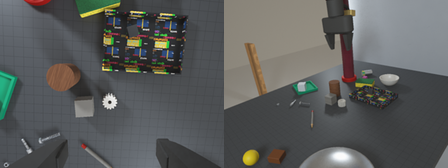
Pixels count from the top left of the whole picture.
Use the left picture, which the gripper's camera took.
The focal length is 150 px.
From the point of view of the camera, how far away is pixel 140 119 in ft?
1.26

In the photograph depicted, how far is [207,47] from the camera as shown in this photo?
364 millimetres

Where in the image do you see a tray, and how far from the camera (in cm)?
(146,46), 35.5 cm

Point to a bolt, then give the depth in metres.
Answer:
(48,138), 0.370 metres

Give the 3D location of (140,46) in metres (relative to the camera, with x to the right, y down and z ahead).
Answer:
(0.067, -0.089, 0.354)

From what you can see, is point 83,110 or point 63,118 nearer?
point 83,110

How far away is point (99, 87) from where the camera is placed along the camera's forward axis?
367mm

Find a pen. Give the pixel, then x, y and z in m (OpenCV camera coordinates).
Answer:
(95, 155), at (-0.041, 0.183, 0.383)

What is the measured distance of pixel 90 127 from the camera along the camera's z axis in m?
0.38

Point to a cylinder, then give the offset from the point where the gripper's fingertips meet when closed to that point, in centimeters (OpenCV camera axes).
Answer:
(63,76), offset (-9.4, -6.7, 16.4)

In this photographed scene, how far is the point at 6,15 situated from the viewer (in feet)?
1.10

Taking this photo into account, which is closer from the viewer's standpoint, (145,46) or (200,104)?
(145,46)

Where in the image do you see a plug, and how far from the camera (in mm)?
[27,146], 372 mm

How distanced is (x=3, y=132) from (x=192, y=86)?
48.5 cm

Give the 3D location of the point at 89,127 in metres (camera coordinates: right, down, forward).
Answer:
(-0.058, 0.109, 0.381)

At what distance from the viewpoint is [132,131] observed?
387mm

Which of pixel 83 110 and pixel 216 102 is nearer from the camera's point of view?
pixel 83 110

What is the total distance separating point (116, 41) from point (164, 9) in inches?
5.20

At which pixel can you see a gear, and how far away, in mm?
(109,103), 356 mm

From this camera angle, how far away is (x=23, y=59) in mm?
351

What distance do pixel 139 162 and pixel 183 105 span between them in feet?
0.62

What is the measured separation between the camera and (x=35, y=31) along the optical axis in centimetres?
34.3

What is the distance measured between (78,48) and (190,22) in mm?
268
